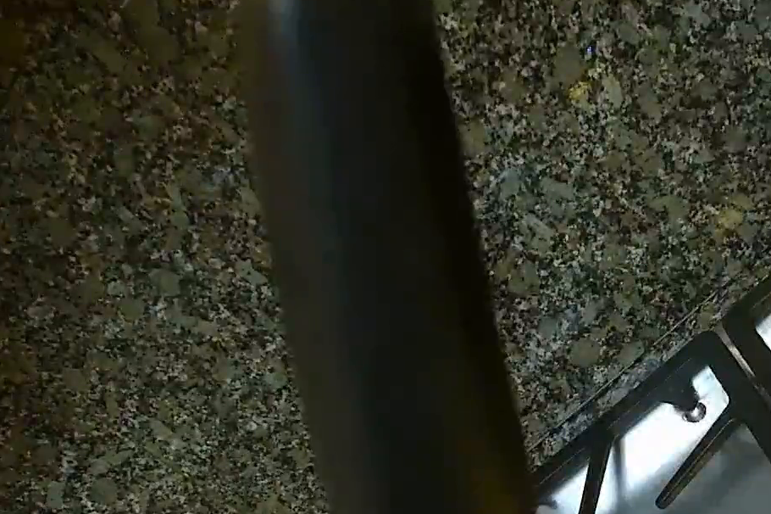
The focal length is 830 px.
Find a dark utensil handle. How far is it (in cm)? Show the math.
Position in the image: (397, 360)
Endpoints: (303, 397), (502, 355)
Span in pixels = sqrt((502 - 303)^2 + (397 - 355)^2) = 203 px
True span: about 2.1 cm
Depth = focal length * true span / span in pixels = 830 * 2.1 / 203 = 8.6 cm
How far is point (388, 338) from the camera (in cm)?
8.1
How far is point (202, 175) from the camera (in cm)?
47.2
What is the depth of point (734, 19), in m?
0.471
